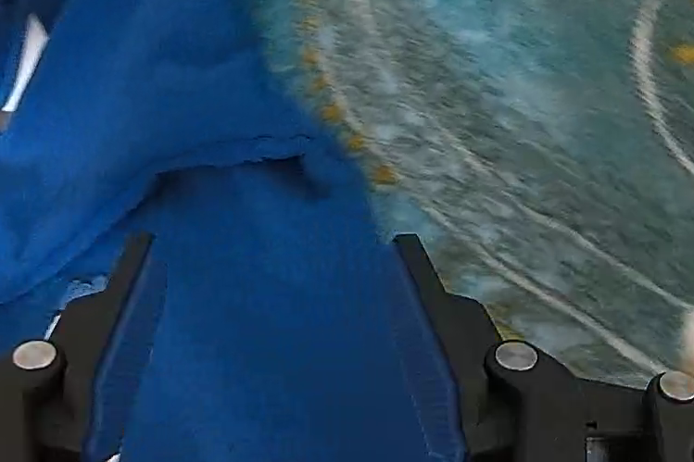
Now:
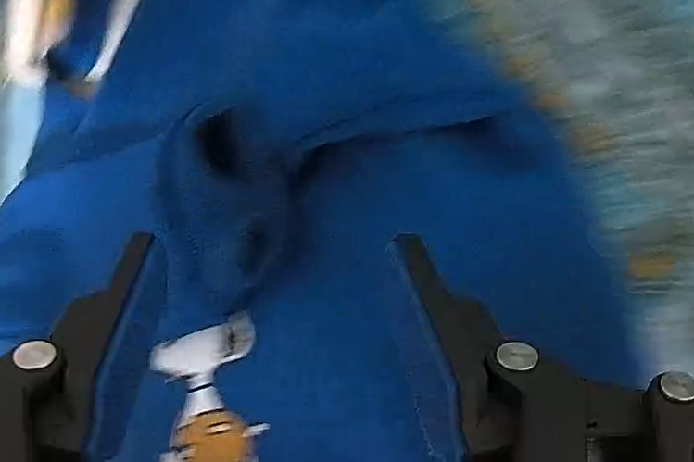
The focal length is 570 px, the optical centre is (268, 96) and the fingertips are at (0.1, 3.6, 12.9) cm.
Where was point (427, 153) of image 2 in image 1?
[248, 182]
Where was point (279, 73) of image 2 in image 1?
[140, 113]
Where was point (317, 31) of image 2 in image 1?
[173, 80]
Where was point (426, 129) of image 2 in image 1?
[248, 163]
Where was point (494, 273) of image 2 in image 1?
[298, 281]
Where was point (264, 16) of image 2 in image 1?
[135, 66]
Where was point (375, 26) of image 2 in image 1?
[219, 77]
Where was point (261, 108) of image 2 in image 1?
[130, 141]
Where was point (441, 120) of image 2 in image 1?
[261, 156]
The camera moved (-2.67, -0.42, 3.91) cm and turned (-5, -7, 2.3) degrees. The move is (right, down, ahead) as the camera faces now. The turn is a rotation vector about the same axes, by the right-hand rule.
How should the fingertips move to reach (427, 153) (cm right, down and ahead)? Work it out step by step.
In image 1: (248, 182)
Lens distortion: small
Without the rotation = (248, 182) rotated by (5, 7, -2.3) degrees = (320, 131)
Parallax in x = 320 - 427 = -107 px
Pixels from centre = 320 - 268 = 52 px
Depth = (focal length * move right - pixels from centre * move ahead) / parallax = (570 * (-2.67) - 52 * 3.91) / (-107) = (-1521.9 - 203.32) / (-107) = -1725.22 / (-107) = 16.1 cm
Right of the camera = (x - centre x) * depth / focal length = (427 - 268) * 16.1 / 570 = 4.5 cm
Down from the camera = (y - centre y) * depth / focal length = (153 - 96) * 16.1 / 570 = 1.6 cm
From the fingertips = (right, down, depth) - fingertips = (4.5, 1.6, 16.1) - (0.1, 3.6, 12.9) = (4.4, -2.0, 3.2) cm
Between the fingers? no
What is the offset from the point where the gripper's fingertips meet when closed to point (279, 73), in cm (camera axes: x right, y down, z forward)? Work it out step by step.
In image 1: (140, 113)
Lens distortion: small
Without the rotation = (140, 113) rotated by (5, 7, -2.3) degrees = (211, 67)
Parallax in x = 211 - 279 = -68 px
Pixels from centre = 211 - 268 = -57 px
Depth = (focal length * move right - pixels from centre * move ahead) / parallax = (570 * (-2.67) - (-57) * 3.91) / (-68) = (-1521.9 - (-222.87)) / (-68) = -1299.03 / (-68) = 19.1 cm
Right of the camera = (x - centre x) * depth / focal length = (279 - 268) * 19.1 / 570 = 0.4 cm
Down from the camera = (y - centre y) * depth / focal length = (73 - 96) * 19.1 / 570 = -0.8 cm
From the fingertips = (right, down, depth) - fingertips = (0.4, -0.8, 19.1) - (0.1, 3.6, 12.9) = (0.3, -4.4, 6.2) cm
Between the fingers? no
